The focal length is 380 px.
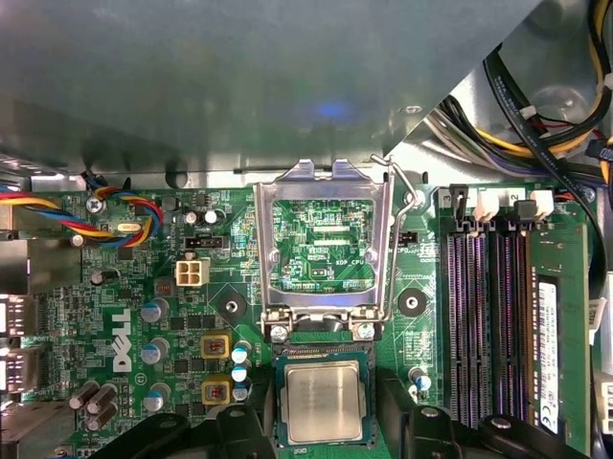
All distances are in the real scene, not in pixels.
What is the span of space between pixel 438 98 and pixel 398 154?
8.7 centimetres

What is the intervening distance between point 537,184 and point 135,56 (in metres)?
0.157

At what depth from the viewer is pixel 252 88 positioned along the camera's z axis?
2.94 inches

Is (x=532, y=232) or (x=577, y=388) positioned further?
(x=532, y=232)

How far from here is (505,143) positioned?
0.490 ft

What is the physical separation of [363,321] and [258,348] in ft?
0.149

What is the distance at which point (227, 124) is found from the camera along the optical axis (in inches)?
3.86

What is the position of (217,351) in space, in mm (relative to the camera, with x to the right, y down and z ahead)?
(-36, 47, 152)

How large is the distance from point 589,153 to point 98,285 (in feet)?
0.623

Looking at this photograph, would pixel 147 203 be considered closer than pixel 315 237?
Yes

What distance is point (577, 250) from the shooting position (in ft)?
0.412

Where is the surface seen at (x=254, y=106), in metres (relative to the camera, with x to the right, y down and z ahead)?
(-0.012, -0.029, 0.085)

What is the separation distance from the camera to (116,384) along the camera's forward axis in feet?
0.517

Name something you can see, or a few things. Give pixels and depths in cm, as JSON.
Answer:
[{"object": "cpu", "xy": [324, 403], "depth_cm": 15.2}]

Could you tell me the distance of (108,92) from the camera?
0.246 feet

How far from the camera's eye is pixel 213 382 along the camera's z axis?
0.150 meters

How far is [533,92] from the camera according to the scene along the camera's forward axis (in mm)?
172

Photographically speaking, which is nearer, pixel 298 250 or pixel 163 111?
pixel 163 111
